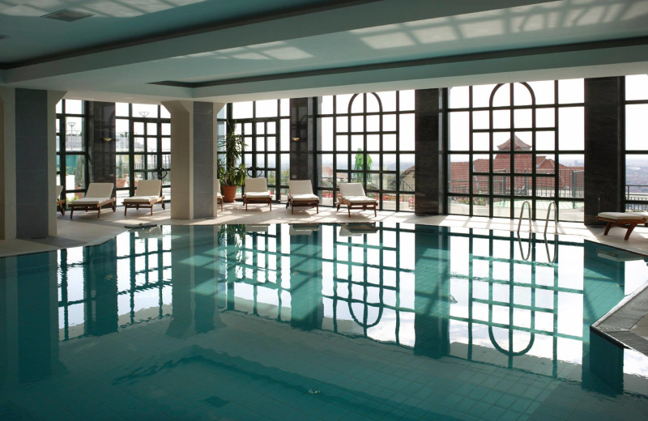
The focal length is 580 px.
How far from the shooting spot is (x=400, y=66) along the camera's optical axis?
415 inches

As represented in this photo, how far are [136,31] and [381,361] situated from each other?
18.4 ft

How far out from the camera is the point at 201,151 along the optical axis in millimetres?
15289

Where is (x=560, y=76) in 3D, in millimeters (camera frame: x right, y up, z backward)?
(4278, 2421, -10445)

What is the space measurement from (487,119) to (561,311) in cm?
942

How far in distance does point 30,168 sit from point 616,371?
11396 millimetres

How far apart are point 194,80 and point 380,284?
25.8ft

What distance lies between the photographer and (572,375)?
4.88m

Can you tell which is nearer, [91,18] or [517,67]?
[91,18]

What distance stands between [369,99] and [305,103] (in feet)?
7.05

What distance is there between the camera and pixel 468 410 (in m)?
4.21

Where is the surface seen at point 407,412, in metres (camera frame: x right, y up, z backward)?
(0.61, -1.46, -4.18)

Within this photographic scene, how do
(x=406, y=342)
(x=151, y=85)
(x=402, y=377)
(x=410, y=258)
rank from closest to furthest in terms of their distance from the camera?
1. (x=402, y=377)
2. (x=406, y=342)
3. (x=410, y=258)
4. (x=151, y=85)

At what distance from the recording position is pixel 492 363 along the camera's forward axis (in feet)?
17.0

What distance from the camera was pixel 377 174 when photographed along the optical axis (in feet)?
57.2

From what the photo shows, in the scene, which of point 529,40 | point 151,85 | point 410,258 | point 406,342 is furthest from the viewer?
point 151,85

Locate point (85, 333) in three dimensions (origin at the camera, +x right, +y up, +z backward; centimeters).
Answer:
(-245, -127, -594)

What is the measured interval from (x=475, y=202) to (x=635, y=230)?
399 centimetres

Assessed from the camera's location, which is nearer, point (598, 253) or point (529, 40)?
point (529, 40)

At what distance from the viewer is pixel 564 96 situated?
46.8 ft

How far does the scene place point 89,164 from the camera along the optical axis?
17.3 meters

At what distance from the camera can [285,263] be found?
9680 mm

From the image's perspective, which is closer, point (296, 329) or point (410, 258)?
point (296, 329)
